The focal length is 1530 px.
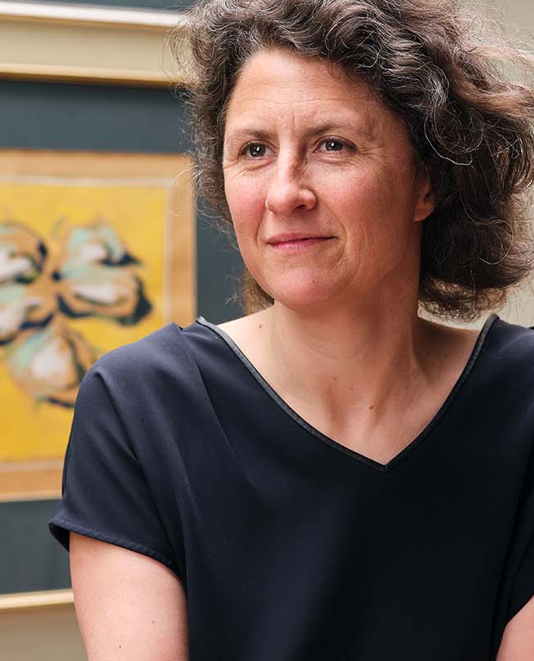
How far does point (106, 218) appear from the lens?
2525 mm

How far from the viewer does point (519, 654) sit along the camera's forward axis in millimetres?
1433

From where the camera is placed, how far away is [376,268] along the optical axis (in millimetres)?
1477

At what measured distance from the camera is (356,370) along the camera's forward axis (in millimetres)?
1522

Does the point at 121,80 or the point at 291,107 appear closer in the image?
the point at 291,107

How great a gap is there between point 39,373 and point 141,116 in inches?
18.0

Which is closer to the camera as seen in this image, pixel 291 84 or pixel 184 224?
pixel 291 84

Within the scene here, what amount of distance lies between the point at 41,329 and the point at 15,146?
0.29 meters

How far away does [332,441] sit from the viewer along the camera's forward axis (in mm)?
1479

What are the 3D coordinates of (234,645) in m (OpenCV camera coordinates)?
(-0.03, 0.30, 1.43)

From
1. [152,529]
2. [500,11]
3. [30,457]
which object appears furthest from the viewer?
[500,11]

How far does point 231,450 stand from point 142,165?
45.6 inches

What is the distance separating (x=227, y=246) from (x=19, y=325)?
1.29 feet

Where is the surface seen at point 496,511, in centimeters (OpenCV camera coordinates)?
(22, 18, 148)

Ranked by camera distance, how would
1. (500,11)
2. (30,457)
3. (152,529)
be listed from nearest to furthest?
(152,529)
(30,457)
(500,11)

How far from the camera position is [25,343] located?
2.46m

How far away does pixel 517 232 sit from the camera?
167 cm

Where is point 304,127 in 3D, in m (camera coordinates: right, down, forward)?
(0.04, -0.19, 1.45)

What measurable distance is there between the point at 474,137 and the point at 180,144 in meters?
1.11

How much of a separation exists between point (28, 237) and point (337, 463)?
1.13 m

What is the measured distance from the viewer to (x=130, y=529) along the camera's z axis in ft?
4.61

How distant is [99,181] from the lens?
8.27 ft
